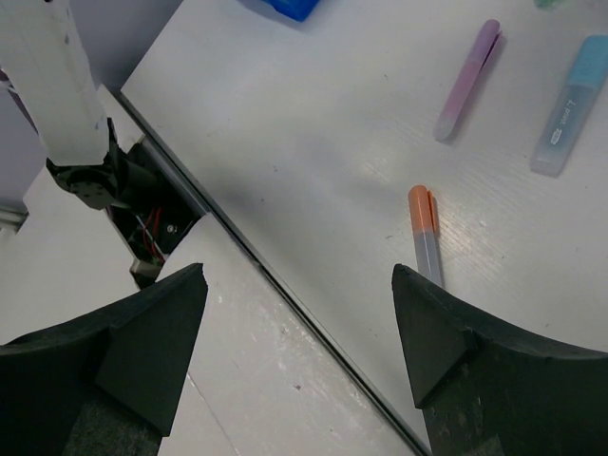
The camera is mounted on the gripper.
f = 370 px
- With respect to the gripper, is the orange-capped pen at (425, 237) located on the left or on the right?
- Right
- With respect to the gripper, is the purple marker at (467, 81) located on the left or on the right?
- Right
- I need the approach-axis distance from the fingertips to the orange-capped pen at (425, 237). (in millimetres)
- 119 millimetres
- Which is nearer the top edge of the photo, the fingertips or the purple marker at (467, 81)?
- The purple marker at (467, 81)
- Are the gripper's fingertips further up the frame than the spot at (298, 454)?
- Yes
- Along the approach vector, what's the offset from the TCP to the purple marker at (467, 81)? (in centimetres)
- 24 centimetres
